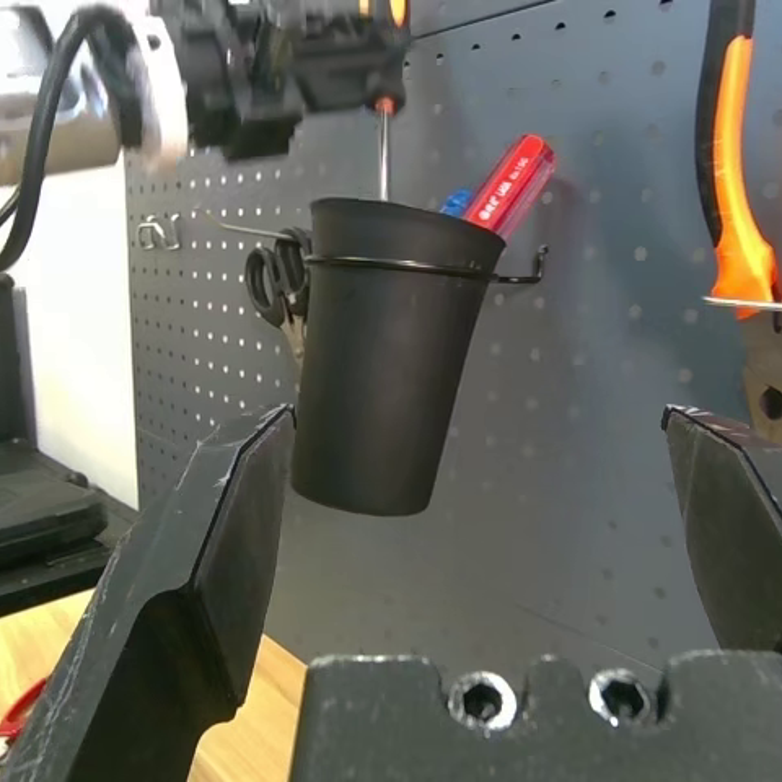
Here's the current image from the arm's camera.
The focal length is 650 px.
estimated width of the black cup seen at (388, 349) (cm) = 6.5
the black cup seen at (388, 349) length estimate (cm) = 11.9
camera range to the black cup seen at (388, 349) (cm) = 24.7
